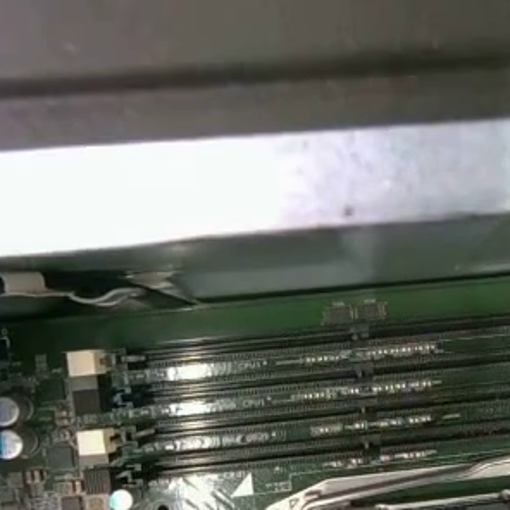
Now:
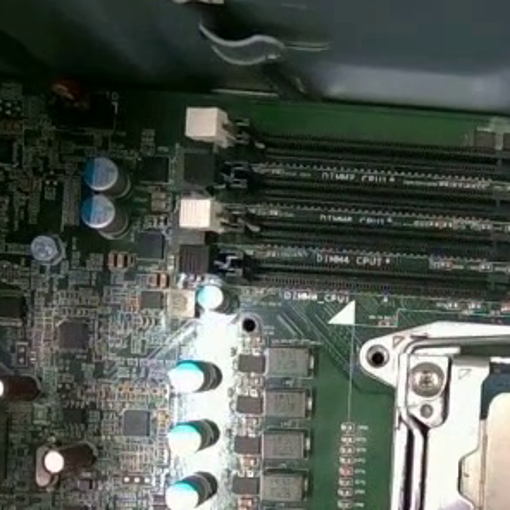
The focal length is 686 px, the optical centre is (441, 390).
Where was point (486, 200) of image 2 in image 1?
[349, 371]
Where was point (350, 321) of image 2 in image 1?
[250, 491]
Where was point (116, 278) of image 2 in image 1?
[36, 490]
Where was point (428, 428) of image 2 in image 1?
out of view
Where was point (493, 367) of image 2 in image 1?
out of view
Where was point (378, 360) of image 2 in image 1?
out of view
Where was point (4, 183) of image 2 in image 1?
out of view
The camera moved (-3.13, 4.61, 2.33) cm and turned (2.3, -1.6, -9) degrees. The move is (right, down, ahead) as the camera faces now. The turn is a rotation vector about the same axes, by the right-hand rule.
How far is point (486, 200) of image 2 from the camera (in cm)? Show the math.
In image 1: (349, 371)
Lens distortion: small
With the camera's turn undone = (349, 371) rotated by (-2.3, 1.6, 9) degrees = (370, 386)
Disparity in y = 386 − 200 = 186 px
Pixels from centre = 386 − 390 = -4 px
Depth = (focal length × move down − pixels from centre × move ahead) ÷ disparity = (686 × 4.61 − (-4) × 2.33) ÷ 186 = (3162.46 − (-9.32)) ÷ 186 = 3171.78 ÷ 186 = 17.1 cm
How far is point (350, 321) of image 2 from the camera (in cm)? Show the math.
In image 1: (250, 491)
Lens distortion: small
With the camera's turn undone = (250, 491) rotated by (-2.3, 1.6, 9) degrees = (254, 489)
Disparity in y = 489 − 321 = 168 px
Pixels from centre = 489 − 390 = 99 px
Depth = (focal length × move down − pixels from centre × move ahead) ÷ disparity = (686 × 4.61 − 99 × 2.33) ÷ 168 = (3162.46 − 230.67) ÷ 168 = 2931.79 ÷ 168 = 17.5 cm
